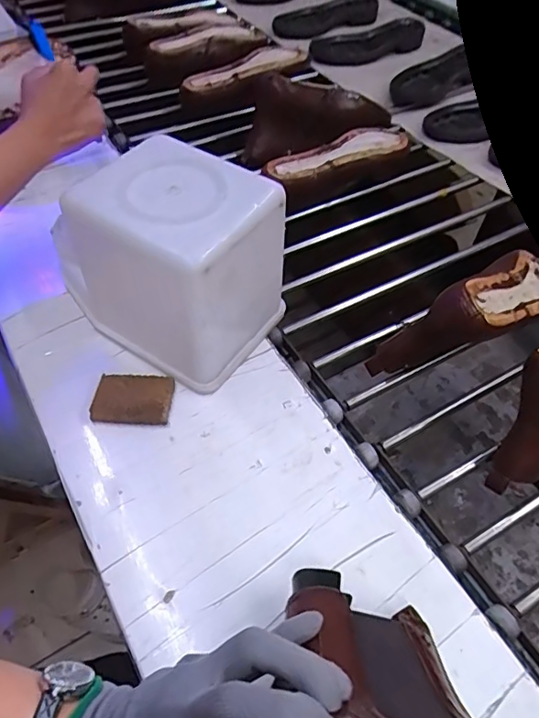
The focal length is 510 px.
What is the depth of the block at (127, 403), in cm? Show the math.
Edge pixels: (92, 398), (172, 401)
Actual size ≈ 7.5 cm
Apparent size = √((172 − 92)² + (401 − 398)²) = 80 px
Depth = focal length × actual size / apparent size = 510 × 7.5 / 80 = 47.8 cm
